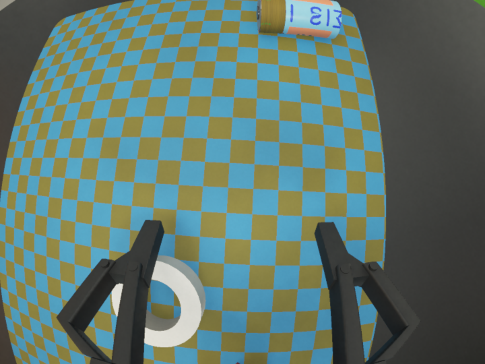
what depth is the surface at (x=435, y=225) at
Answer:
145 millimeters
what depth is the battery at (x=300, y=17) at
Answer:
139 millimeters
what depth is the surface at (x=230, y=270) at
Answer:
136 millimeters
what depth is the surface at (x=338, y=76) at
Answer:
160 millimeters
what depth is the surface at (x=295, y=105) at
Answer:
154 millimeters
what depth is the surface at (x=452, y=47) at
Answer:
181 millimeters
